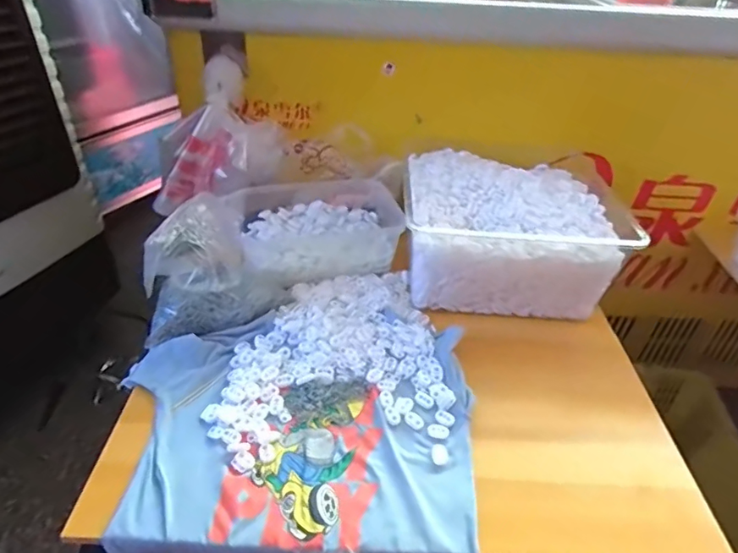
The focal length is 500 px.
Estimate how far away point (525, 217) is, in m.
0.686
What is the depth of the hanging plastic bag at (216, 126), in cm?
79.4
